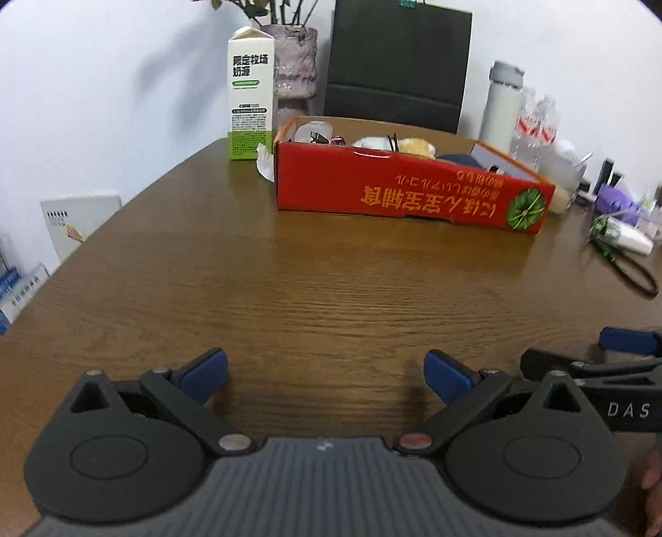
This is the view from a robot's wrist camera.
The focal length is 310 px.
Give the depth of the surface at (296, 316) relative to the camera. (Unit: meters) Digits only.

0.192

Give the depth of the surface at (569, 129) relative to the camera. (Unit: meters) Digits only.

0.551

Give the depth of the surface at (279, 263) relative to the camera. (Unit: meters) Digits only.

0.235

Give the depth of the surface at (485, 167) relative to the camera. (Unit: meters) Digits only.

0.432

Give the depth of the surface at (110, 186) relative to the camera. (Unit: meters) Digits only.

0.702

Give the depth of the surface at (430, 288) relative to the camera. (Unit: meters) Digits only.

0.224

